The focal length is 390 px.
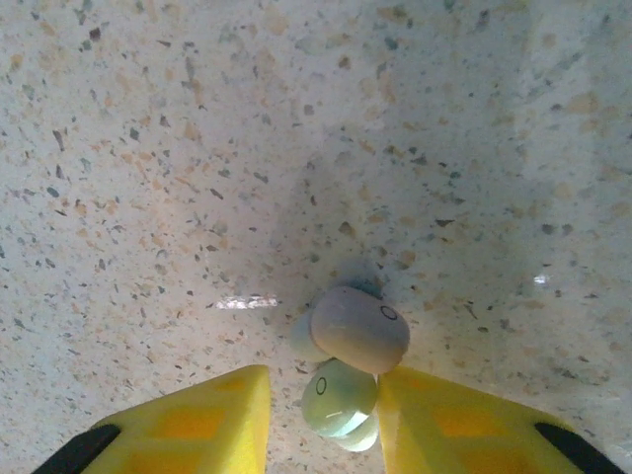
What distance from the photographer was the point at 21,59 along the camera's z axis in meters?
0.085

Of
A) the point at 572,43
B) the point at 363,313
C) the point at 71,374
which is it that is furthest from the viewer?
the point at 71,374

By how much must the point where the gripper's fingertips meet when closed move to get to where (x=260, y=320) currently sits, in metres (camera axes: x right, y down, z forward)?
(-0.016, -0.014, 0.007)

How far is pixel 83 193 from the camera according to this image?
9.7 cm

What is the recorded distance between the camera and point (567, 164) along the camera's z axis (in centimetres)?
6.6

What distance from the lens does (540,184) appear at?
0.069 meters

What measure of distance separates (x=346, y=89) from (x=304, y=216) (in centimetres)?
2.7

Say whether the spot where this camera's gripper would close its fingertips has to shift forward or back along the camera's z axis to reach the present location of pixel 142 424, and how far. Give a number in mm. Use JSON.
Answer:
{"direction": "back", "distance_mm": 29}

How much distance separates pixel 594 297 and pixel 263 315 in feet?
0.240

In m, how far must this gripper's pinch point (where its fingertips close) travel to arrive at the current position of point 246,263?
0.035

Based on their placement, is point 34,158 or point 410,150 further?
point 34,158

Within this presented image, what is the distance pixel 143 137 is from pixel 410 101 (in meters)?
0.058

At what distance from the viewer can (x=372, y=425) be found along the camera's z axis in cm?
9.3

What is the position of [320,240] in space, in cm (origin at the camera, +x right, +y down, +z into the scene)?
(0.1, 0.0, 8.5)

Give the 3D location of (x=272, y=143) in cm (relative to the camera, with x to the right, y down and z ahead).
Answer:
(-0.9, -2.0, 7.9)

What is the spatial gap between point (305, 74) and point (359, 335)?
5.1 centimetres

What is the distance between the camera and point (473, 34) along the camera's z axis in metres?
0.062

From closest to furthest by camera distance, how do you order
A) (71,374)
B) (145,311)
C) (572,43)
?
1. (572,43)
2. (145,311)
3. (71,374)

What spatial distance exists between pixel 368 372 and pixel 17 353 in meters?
0.131

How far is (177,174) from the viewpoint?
8.7 centimetres

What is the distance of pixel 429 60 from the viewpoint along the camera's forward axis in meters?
0.065

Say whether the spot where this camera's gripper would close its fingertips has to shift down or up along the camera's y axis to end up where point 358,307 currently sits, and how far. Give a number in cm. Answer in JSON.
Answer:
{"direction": "up", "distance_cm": 2.1}

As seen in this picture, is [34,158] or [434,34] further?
[34,158]

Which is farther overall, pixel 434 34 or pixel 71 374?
pixel 71 374

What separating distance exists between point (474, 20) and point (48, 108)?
9.2cm

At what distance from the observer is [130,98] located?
8.2 cm

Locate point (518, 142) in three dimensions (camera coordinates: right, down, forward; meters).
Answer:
(0.035, -0.017, 0.067)
